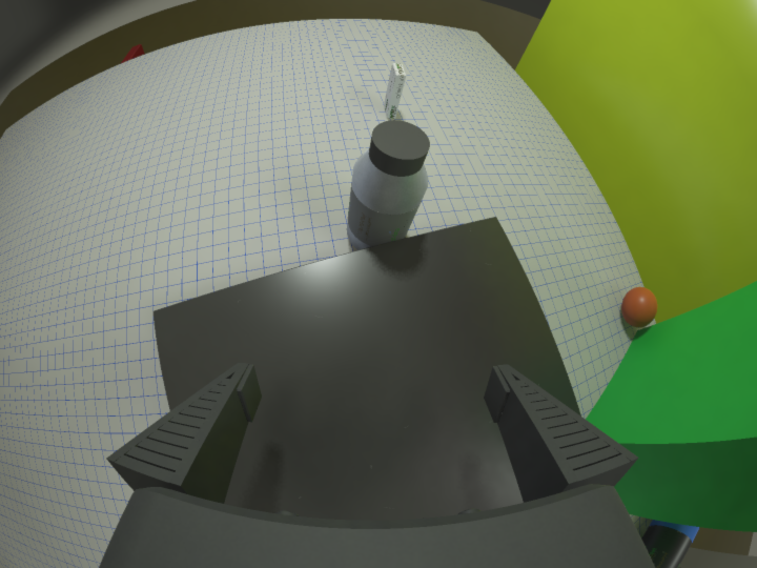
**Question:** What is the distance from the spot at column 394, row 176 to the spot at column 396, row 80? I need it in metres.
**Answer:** 0.15 metres.

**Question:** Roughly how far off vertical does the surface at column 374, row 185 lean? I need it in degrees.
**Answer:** 26°.

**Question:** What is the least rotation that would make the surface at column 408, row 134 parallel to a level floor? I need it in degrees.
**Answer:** 0°.

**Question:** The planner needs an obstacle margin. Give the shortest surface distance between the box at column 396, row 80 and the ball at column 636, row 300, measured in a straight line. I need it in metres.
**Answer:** 0.29 metres.

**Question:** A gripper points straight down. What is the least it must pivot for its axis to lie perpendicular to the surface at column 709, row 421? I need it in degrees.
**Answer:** 90°.

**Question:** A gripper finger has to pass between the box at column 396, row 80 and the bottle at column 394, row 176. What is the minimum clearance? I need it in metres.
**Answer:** 0.11 metres.

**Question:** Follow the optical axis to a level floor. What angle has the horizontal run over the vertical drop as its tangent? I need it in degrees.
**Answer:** 22°.

